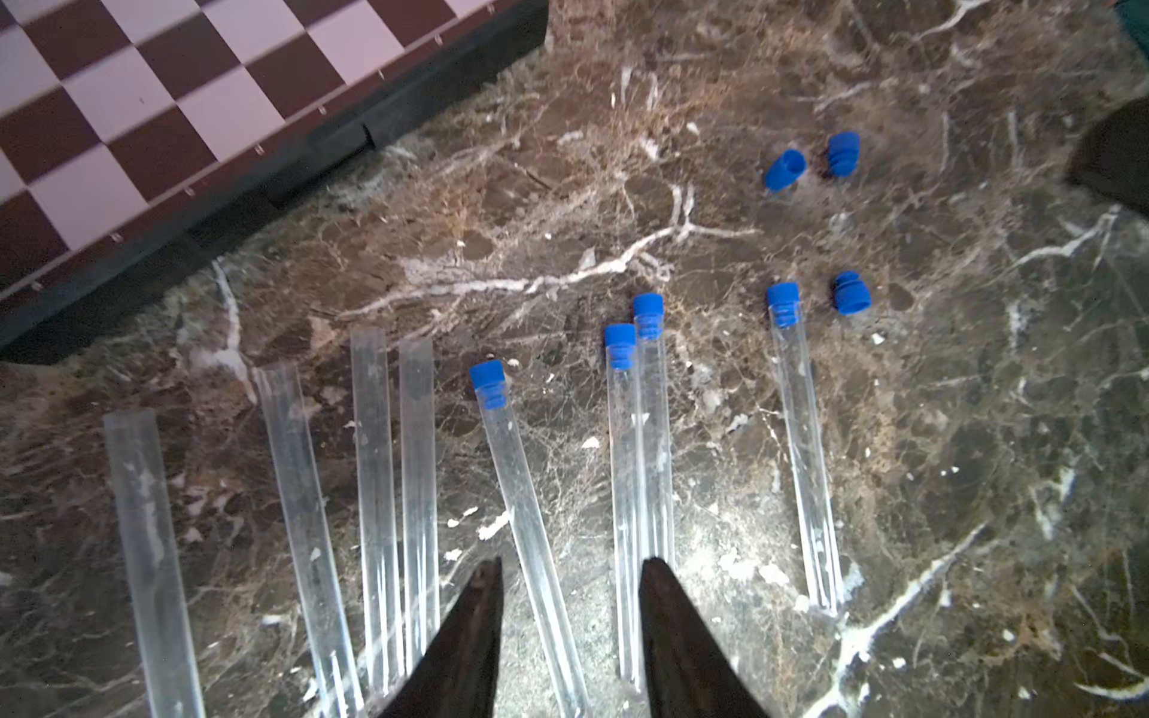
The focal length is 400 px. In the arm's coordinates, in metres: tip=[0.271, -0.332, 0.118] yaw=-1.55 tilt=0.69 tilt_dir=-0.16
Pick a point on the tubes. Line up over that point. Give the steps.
Tubes: at (374, 465)
Where the gripper would land: (534, 505)
Offset right in the picture: about -0.075 m
Offset up in the picture: about 0.018 m
Picture right, in the arm's axes = (cos(yaw), sin(yaw)) = (cos(-1.55), sin(-1.55)) = (0.021, -1.000)
Picture up, in the arm's axes = (-sin(yaw), cos(yaw)) = (1.000, 0.021)
Move = offset right * picture right + offset up * picture up = -0.075 * (0.021, -1.000) + 0.018 * (1.000, 0.021) = (0.016, 0.075) m
Target = tip + move = (0.271, -0.332) + (0.016, 0.075) = (0.287, -0.257) m
Distance to move = sqrt(0.016^2 + 0.075^2) = 0.077 m
Already lined up (within 0.02 m)? 0.077 >= 0.02, so no
